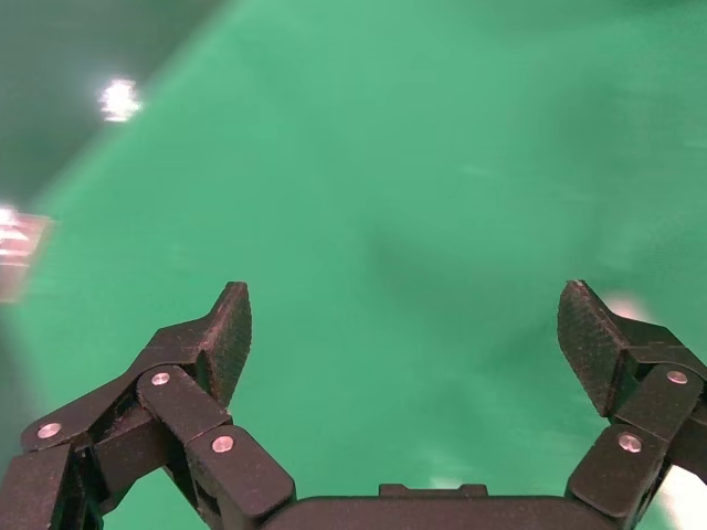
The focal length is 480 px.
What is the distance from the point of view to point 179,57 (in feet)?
1.06

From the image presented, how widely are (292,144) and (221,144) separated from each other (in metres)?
0.05

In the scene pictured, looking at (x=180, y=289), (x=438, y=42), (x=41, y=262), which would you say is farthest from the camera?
(x=41, y=262)

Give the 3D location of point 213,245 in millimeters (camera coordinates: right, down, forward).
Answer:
(-88, -12, 308)

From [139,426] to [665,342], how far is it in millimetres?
123

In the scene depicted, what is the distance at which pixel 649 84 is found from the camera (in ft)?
0.70

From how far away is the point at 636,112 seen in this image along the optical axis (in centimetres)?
21.4

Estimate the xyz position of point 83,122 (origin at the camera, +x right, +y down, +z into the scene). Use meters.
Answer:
(-0.197, -0.105, 0.360)

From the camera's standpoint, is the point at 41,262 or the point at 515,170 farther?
the point at 41,262

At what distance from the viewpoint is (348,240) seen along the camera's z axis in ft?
0.89

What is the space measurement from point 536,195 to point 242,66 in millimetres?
196

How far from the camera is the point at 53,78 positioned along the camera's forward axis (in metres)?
0.37

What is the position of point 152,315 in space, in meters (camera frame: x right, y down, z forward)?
(-0.134, 0.034, 0.327)

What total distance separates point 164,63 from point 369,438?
0.910ft

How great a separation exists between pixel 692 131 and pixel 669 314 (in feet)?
0.27

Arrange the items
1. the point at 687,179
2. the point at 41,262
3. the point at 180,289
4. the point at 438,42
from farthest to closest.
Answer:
the point at 41,262
the point at 180,289
the point at 438,42
the point at 687,179

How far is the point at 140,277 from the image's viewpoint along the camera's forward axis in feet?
1.09

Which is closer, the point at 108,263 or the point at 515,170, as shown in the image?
the point at 515,170

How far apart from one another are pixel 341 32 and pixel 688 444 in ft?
0.85

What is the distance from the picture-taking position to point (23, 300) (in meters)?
0.38

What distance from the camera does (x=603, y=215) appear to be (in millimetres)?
218

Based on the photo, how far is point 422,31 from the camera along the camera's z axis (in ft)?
0.84

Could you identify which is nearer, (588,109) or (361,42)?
(588,109)
